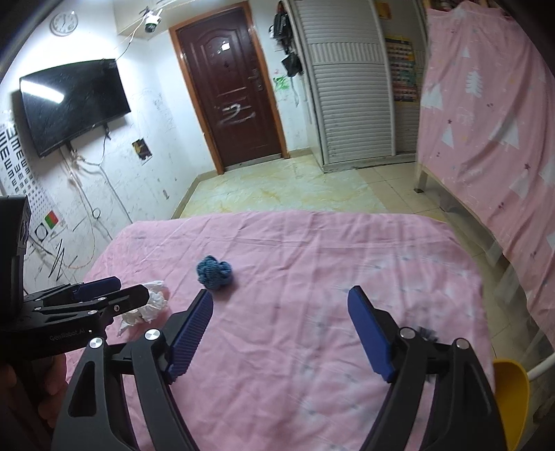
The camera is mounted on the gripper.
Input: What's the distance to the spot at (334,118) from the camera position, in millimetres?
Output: 1596 mm or so.
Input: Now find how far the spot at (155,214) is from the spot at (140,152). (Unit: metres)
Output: About 0.566 m.
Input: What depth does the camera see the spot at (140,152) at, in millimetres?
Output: I'd estimate 1408 mm.
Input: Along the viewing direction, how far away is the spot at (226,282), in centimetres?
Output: I'd estimate 20.6 cm.
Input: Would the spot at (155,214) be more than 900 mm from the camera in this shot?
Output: yes
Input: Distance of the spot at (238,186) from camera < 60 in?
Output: no
